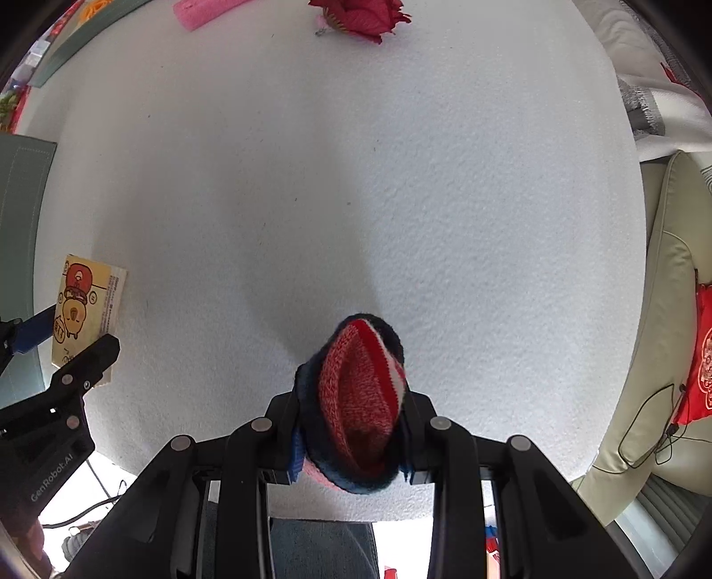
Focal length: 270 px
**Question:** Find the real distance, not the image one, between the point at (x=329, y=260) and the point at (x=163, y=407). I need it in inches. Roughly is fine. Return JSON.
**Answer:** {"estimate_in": 6}

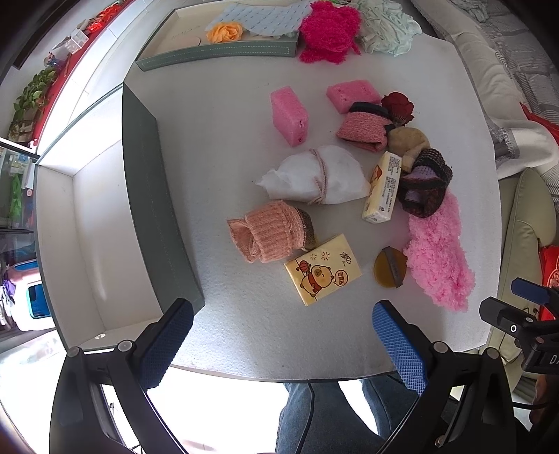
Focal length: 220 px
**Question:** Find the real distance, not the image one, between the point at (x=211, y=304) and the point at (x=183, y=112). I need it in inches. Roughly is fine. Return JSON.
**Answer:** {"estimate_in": 12}

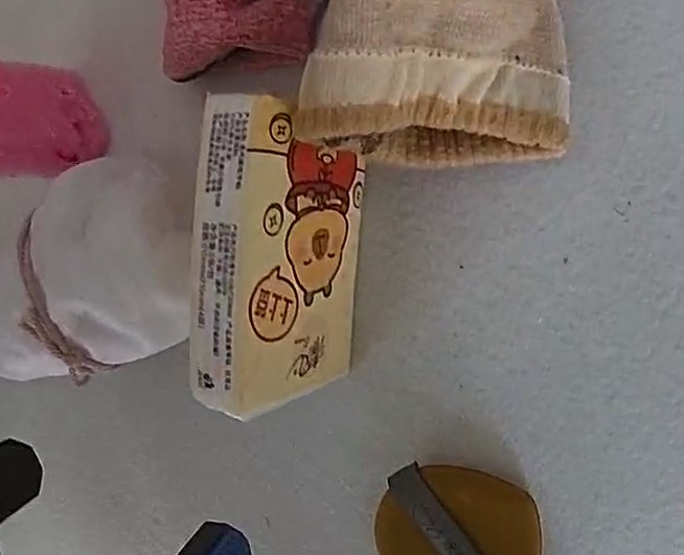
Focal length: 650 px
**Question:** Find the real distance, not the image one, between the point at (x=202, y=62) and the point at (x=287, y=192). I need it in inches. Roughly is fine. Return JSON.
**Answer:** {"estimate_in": 2}

